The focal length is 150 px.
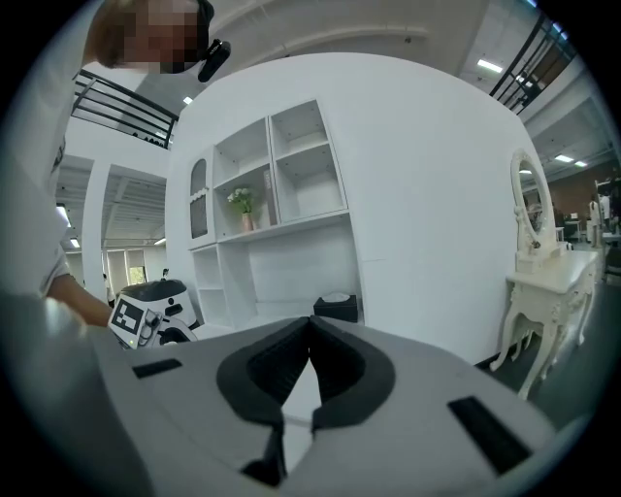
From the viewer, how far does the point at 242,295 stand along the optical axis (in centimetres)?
81.9

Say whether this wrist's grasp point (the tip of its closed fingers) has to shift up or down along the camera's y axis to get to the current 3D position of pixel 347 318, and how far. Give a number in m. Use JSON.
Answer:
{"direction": "down", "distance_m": 0.279}

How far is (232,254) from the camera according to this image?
0.803 metres

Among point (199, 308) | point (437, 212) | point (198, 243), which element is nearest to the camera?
point (437, 212)

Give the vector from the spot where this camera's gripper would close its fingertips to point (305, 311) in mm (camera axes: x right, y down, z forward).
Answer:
(-22, 326, 716)

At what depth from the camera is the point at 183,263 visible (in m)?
1.178

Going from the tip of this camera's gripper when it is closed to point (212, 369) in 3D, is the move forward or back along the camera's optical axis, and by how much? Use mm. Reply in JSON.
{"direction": "back", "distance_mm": 67}

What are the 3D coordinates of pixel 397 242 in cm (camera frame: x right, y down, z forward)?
(44.5, -2.4, 68.3)

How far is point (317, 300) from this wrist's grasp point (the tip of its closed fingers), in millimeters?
674

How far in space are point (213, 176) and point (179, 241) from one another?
977 millimetres

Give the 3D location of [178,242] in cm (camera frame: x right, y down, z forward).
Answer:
(-136.1, -4.8, 121.2)

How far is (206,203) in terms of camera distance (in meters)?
0.722

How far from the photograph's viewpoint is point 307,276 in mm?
828

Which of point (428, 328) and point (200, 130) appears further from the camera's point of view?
point (200, 130)

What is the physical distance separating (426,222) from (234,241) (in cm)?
103.6

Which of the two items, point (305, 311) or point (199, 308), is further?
point (199, 308)

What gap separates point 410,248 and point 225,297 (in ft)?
3.311

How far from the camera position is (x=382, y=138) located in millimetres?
660

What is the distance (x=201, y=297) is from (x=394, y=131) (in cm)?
154.0

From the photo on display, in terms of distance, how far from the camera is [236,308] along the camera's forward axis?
755 millimetres

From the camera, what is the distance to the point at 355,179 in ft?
2.368

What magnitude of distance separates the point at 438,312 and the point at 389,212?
624 mm

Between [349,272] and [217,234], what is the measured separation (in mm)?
745

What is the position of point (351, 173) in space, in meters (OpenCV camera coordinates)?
(0.225, -0.396, 0.726)

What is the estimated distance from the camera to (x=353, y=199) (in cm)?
73.3

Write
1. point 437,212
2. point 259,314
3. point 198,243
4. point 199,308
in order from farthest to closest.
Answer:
point 199,308
point 259,314
point 198,243
point 437,212
